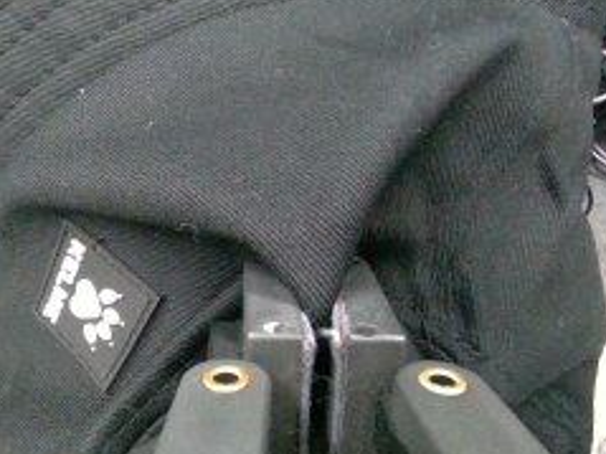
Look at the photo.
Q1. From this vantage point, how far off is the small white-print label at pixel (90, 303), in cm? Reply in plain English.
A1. The range from the camera to the small white-print label at pixel (90, 303) is 11.3 cm.

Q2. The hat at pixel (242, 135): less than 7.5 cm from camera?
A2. No

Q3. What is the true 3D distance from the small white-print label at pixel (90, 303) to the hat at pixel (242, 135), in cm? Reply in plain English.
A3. The actual distance between the small white-print label at pixel (90, 303) and the hat at pixel (242, 135) is close to 4.9 cm.

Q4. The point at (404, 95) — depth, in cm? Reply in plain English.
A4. From the lens, the point at (404, 95) is about 10.2 cm away.

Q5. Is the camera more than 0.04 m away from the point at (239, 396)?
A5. Yes

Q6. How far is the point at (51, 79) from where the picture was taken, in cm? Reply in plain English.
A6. The depth of the point at (51, 79) is 12.3 cm.

